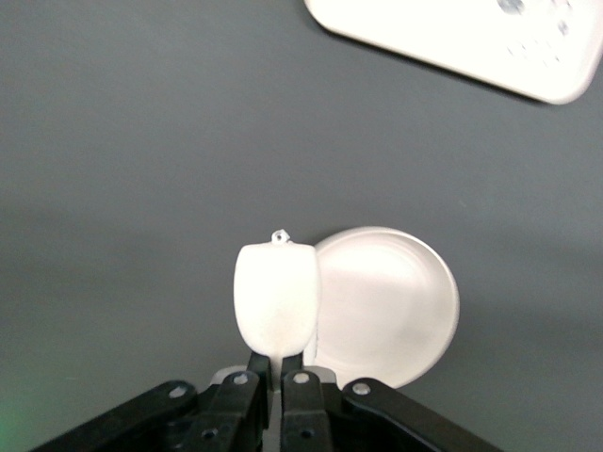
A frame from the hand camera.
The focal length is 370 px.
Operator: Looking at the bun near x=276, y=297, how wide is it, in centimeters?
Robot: 3.3 centimeters
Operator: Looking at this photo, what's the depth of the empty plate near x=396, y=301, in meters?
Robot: 0.422 meters
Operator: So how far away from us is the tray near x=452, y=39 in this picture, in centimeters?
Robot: 36.1 centimeters
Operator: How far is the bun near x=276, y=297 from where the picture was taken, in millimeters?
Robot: 138 millimeters
